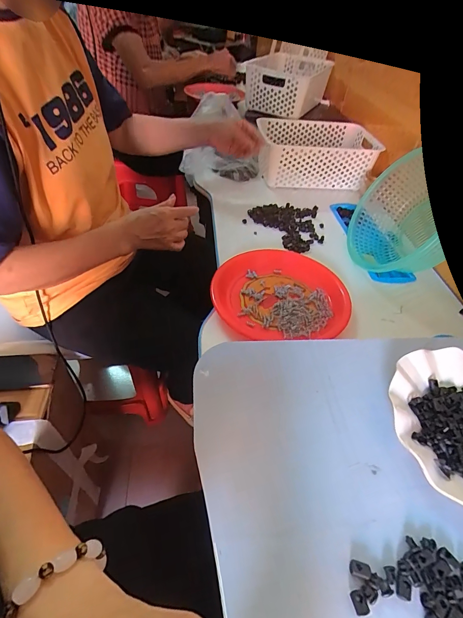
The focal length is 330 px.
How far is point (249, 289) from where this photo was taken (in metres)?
0.562

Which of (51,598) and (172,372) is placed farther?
(172,372)

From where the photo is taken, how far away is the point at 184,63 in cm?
84.9

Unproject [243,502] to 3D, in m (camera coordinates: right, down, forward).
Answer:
(0.011, 0.175, 0.295)

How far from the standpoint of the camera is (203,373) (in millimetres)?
373

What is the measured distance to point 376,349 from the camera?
0.407 m

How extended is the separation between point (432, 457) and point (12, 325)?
30.78 inches

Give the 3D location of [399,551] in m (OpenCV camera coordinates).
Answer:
(0.142, 0.206, 0.277)

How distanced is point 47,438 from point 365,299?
0.608 m

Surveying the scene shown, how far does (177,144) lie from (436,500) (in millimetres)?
755

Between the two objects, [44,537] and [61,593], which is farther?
[44,537]

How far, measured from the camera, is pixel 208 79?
3.407 ft

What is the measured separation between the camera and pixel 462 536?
28.7 centimetres

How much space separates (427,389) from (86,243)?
0.513 meters

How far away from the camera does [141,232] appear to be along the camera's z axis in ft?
1.781

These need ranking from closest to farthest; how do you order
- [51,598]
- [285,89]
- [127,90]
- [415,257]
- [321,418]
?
[51,598] → [321,418] → [415,257] → [285,89] → [127,90]

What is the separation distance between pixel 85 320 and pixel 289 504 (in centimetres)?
50.8

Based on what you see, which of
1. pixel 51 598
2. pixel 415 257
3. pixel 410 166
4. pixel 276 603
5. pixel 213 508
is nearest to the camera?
pixel 51 598

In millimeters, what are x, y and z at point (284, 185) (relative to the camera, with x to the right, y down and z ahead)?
(133, -308, 813)

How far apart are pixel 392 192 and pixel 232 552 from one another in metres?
0.669

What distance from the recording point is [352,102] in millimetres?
944

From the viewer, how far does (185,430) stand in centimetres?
103.5

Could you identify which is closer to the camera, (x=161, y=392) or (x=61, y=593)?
(x=61, y=593)
